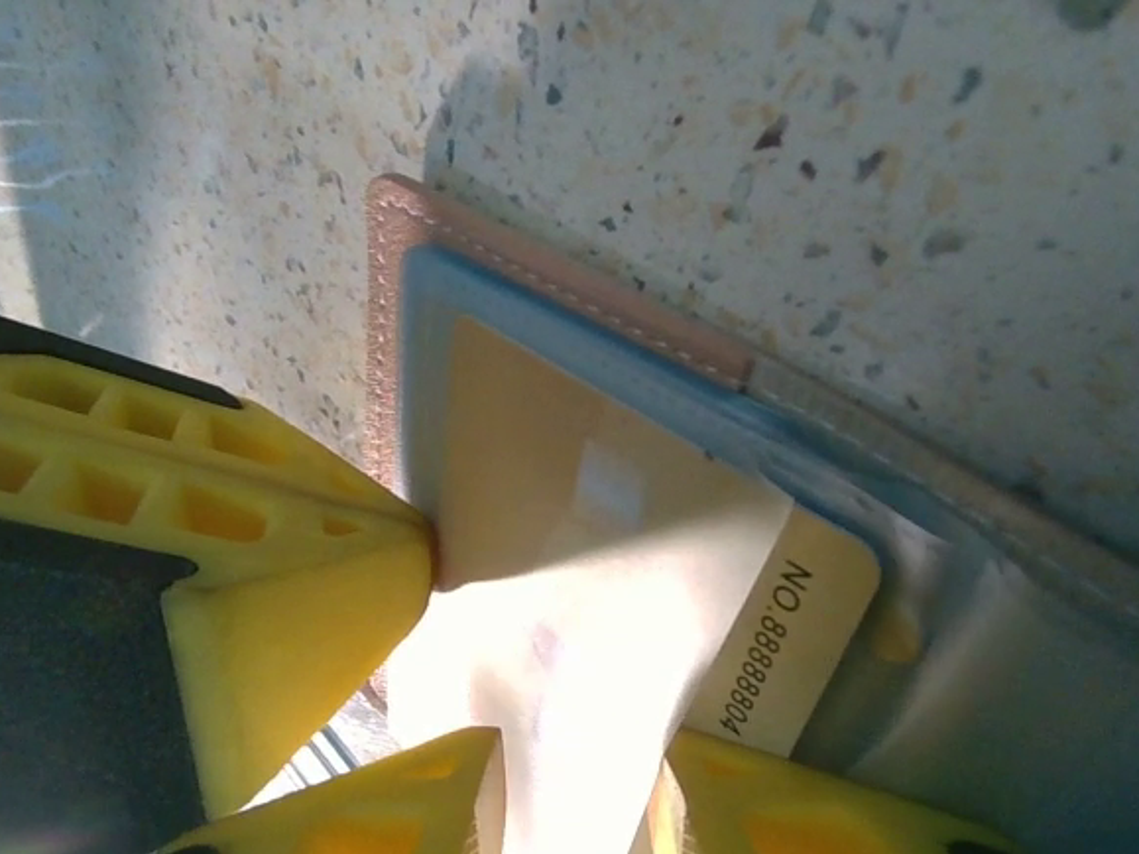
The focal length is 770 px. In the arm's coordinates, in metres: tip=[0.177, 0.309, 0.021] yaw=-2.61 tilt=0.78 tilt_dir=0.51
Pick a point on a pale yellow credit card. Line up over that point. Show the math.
Pale yellow credit card: at (585, 551)
Where the gripper would land: (621, 733)
Offset right in the image ≈ -0.006 m
Offset up in the image ≈ 0.024 m
Image right, in the arm's axes = (cos(yaw), sin(yaw)) = (cos(-2.61), sin(-2.61)) = (-0.862, -0.507)
Image up, in the arm's axes = (-sin(yaw), cos(yaw)) = (0.507, -0.862)
Move = offset right × image right + offset up × image up = -0.006 × (-0.862, -0.507) + 0.024 × (0.507, -0.862) = (0.017, -0.018) m
Target = tip + move = (0.177, 0.309) + (0.017, -0.018) = (0.194, 0.291) m
Length of the move = √(0.017² + (-0.018)²) = 0.025 m
Lined up already (within 0.02 m)? 0.025 ≥ 0.02, so no
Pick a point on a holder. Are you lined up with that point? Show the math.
Holder: at (524, 266)
Where the gripper would land: (621, 733)
Offset right in the image ≈ -0.021 m
Offset up in the image ≈ 0.055 m
Image right, in the arm's axes = (cos(yaw), sin(yaw)) = (cos(-2.61), sin(-2.61)) = (-0.862, -0.507)
Image up, in the arm's axes = (-sin(yaw), cos(yaw)) = (0.507, -0.862)
Move = offset right × image right + offset up × image up = -0.021 × (-0.862, -0.507) + 0.055 × (0.507, -0.862) = (0.046, -0.037) m
Target = tip + move = (0.177, 0.309) + (0.046, -0.037) = (0.223, 0.272) m
Length of the move = √(0.046² + (-0.037)²) = 0.059 m
Lined up (within 0.02 m)? 0.059 ≥ 0.02, so no
